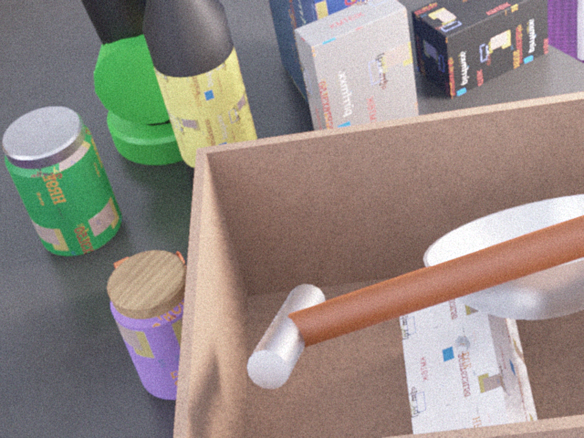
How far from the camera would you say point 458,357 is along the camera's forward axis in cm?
75.6

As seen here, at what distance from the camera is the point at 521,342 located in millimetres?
863

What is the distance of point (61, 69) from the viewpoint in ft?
4.205

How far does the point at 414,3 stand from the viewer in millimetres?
1254

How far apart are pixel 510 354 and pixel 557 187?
0.526 feet

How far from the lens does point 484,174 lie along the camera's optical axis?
859mm

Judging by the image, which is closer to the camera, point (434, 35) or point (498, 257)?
point (498, 257)

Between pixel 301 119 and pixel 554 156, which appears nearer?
pixel 554 156

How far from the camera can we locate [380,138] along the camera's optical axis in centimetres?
83.2

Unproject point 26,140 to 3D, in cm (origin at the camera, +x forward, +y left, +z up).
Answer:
(96.9, 24.0, 7.0)

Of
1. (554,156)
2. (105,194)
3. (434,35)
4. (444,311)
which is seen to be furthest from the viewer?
(434,35)

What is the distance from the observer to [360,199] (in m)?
0.875

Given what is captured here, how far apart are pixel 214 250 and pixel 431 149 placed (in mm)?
186

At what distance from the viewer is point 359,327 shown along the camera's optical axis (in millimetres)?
696

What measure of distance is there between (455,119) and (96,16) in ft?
1.284

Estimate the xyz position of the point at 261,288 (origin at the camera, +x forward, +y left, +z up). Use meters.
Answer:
(0.946, 0.027, -0.062)

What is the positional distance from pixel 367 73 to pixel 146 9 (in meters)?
0.202

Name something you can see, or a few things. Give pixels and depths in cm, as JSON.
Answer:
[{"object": "jar", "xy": [61, 181], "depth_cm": 96.7}, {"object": "box", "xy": [476, 40], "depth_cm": 108.1}]
